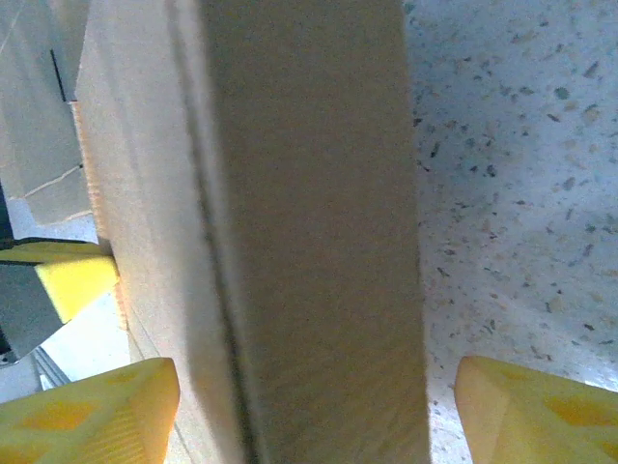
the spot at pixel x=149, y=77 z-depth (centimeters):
7.7
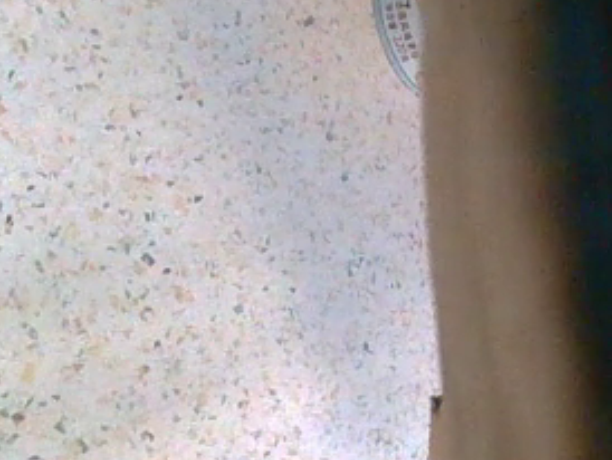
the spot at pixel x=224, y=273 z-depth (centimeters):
29.4
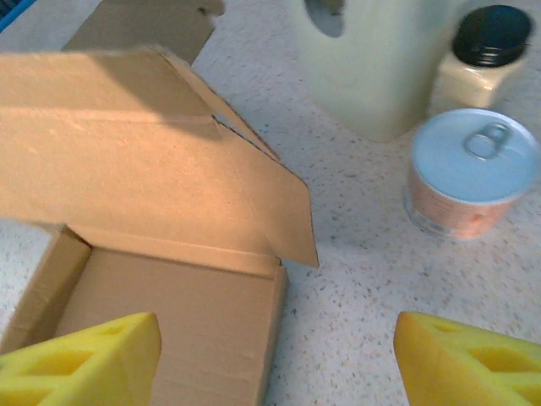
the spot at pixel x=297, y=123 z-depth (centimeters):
34.2
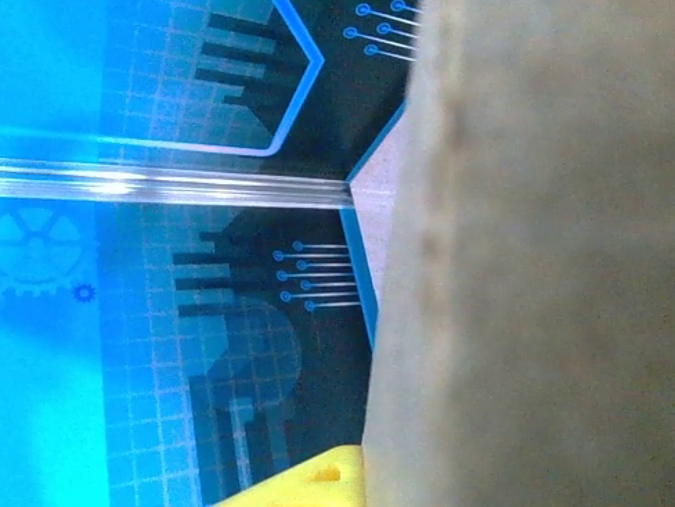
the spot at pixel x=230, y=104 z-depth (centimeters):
77.3
